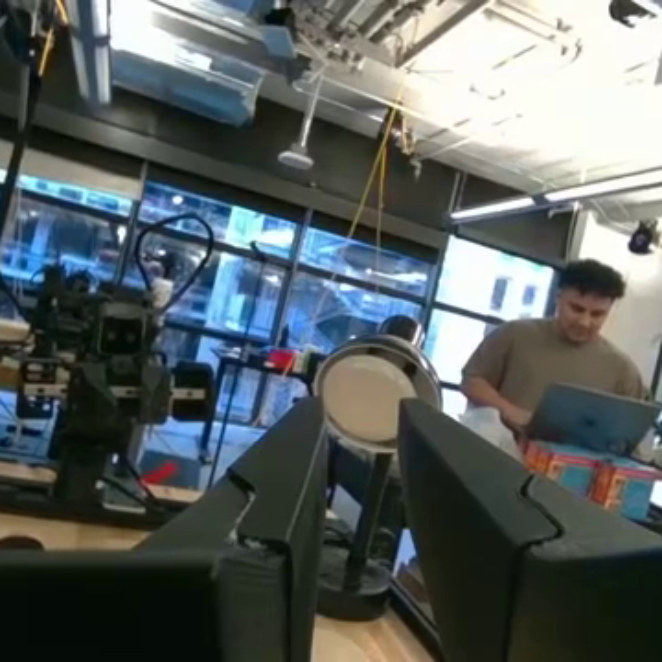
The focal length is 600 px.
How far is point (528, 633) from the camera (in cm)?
6.2
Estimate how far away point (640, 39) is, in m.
3.255
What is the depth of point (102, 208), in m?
4.564
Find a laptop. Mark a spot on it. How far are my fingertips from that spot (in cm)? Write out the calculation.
Where the fingertips would meet: at (376, 430), depth ≈ 10.9 cm
Laptop: at (589, 420), depth ≈ 164.9 cm
Forward = object depth − fingertip depth = 164.9 − 10.9 = 154.0 cm
Right of the fingertips ≈ 73.7 cm
Down from the fingertips ≈ 23.5 cm
Straight-line distance = √(forward² + right² + down²) = √(154.0² + 73.7² + 23.5²) = 172.3 cm
